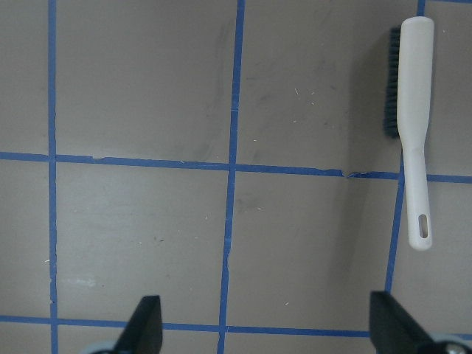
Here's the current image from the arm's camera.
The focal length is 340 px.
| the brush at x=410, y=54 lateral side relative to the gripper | Right. |
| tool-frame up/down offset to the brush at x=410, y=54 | Up by 17.7 cm. |
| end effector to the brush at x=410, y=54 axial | 26.3 cm. |
